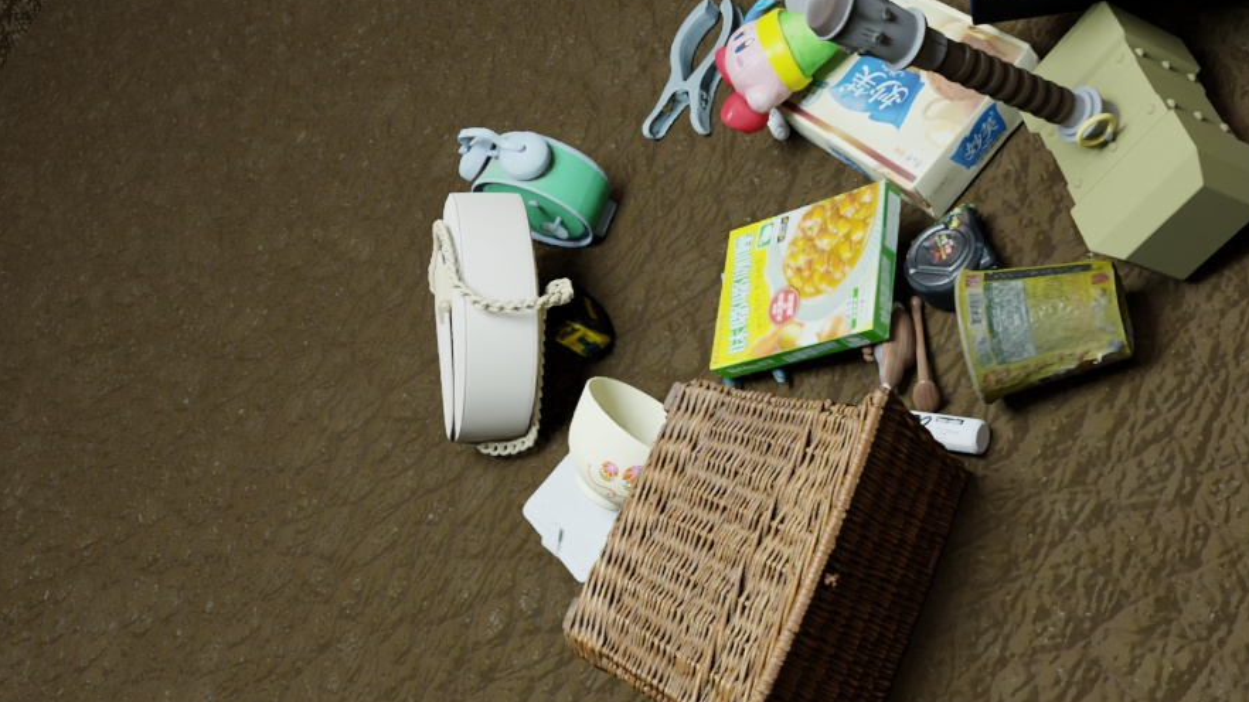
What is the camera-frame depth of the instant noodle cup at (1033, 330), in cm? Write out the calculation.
Edge pixels: (960, 340), (1127, 305)
True size across the line of sight ≈ 11.8 cm
Apparent size = √((1127 − 960)² + (340 − 305)²) = 171 px
Focal length ≈ 1300 px
Distance from the camera = focal length × true size / apparent size = 1300 × 11.8 / 171 = 89.7 cm
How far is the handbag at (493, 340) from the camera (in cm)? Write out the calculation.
Edge pixels: (491, 193), (518, 454)
True size across the line of sight ≈ 23.5 cm
Apparent size = √((518 − 491)² + (454 − 193)²) = 262 px
Distance from the camera = focal length × true size / apparent size = 1300 × 23.5 / 262 = 116.6 cm
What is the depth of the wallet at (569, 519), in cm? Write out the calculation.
Edge pixels: (535, 490), (598, 557)
True size across the line of sight ≈ 7.7 cm
Apparent size = √((598 − 535)² + (557 − 490)²) = 92 px
Distance from the camera = focal length × true size / apparent size = 1300 × 7.7 / 92 = 108.8 cm
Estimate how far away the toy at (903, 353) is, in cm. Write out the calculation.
Edge pixels: (911, 297), (934, 413)
True size across the line of sight ≈ 9.0 cm
Apparent size = √((934 − 911)² + (413 − 297)²) = 118 px
Distance from the camera = focal length × true size / apparent size = 1300 × 9.0 / 118 = 99.2 cm
